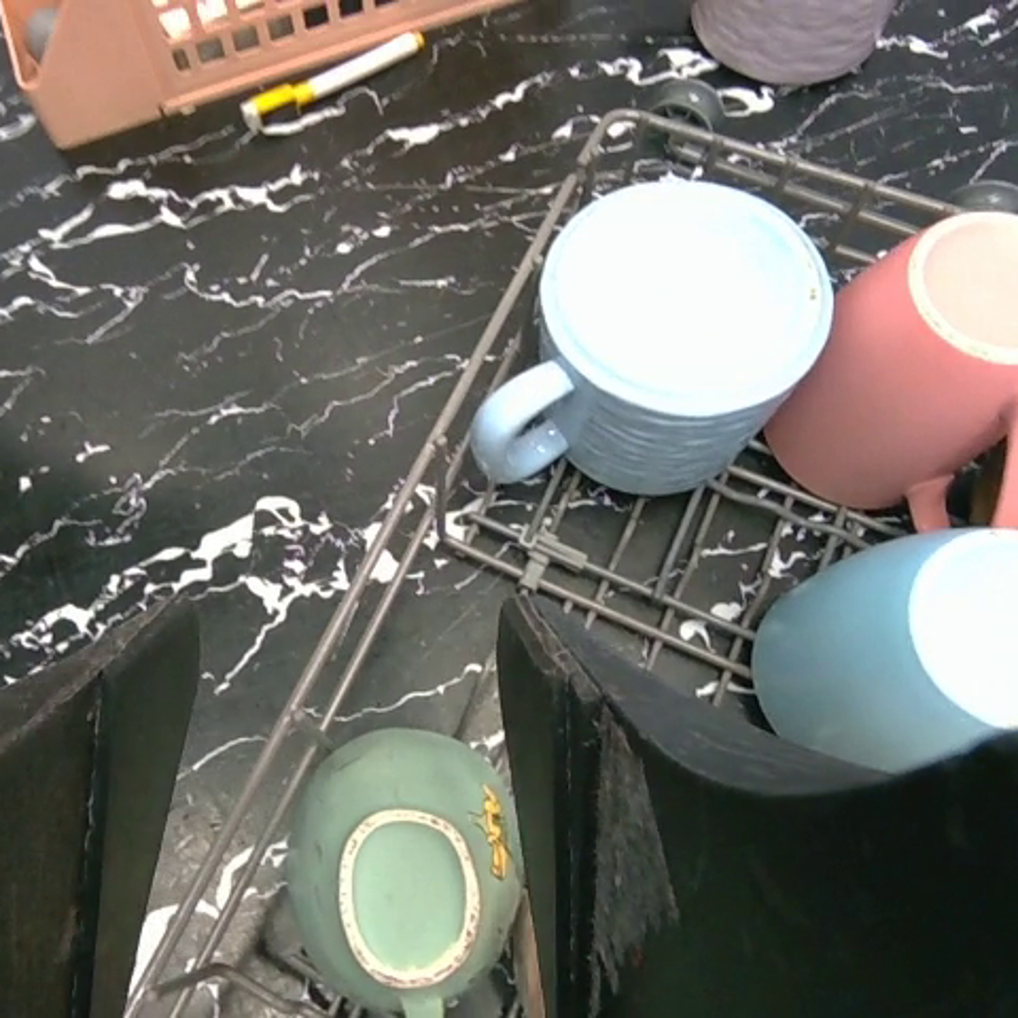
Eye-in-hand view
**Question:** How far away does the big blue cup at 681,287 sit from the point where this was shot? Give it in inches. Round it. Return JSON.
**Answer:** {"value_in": 12}

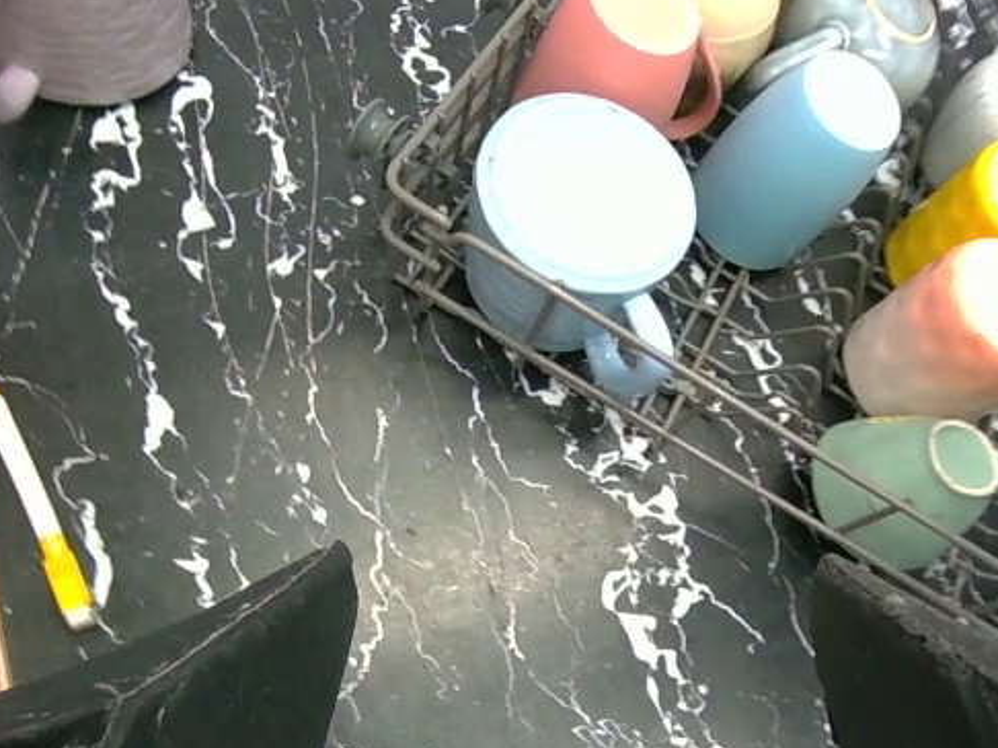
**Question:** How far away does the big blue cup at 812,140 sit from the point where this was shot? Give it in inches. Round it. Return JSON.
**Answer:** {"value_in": 16}

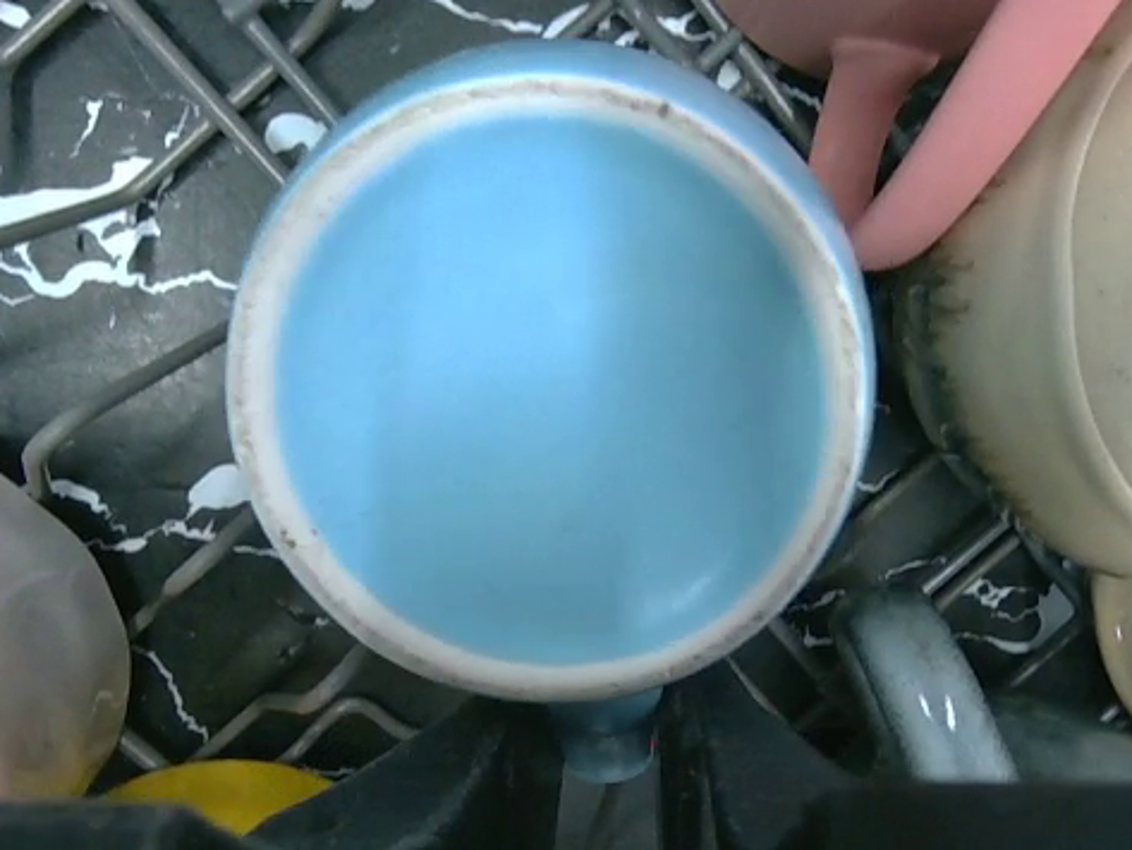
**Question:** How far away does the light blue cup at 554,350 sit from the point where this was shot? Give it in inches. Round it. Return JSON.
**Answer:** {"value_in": 3}

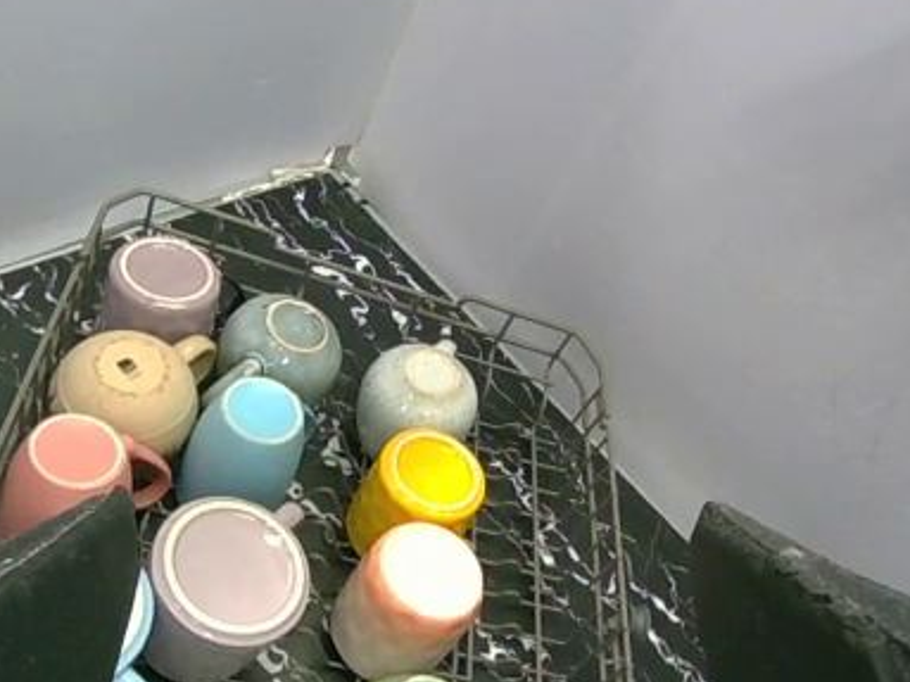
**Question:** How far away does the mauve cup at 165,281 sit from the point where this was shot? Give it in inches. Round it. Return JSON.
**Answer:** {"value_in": 27}

